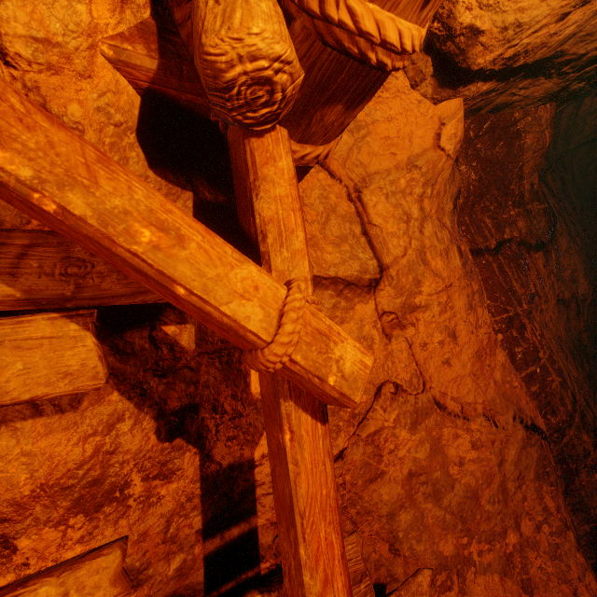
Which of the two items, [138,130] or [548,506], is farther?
[548,506]

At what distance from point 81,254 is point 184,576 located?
148 centimetres

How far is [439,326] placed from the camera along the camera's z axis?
216 centimetres

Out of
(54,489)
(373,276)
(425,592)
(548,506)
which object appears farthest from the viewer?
(548,506)

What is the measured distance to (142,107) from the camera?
1.12 metres

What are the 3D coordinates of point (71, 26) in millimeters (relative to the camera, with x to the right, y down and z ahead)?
(-645, -773, 848)

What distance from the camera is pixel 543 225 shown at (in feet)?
9.43

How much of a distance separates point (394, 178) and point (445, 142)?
39 centimetres

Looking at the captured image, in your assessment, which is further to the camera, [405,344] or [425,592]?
[405,344]

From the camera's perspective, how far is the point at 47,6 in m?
0.80

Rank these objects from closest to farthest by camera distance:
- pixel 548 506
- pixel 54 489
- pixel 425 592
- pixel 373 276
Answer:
pixel 54 489
pixel 425 592
pixel 373 276
pixel 548 506

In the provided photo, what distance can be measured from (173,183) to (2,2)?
0.68m

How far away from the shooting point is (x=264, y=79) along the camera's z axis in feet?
2.79

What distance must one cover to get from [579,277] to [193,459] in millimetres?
4115

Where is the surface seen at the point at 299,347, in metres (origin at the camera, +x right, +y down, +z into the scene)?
(0.00, 0.13, 0.81)

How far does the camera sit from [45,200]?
630 millimetres

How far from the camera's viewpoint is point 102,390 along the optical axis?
1175mm

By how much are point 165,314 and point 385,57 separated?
4.24ft

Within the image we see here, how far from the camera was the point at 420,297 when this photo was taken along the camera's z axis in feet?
6.82

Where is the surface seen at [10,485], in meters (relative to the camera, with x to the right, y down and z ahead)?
(-0.97, 0.63, 1.00)

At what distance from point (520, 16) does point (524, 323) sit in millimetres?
2062

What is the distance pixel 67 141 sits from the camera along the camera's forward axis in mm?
666

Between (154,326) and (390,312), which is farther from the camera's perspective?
(390,312)
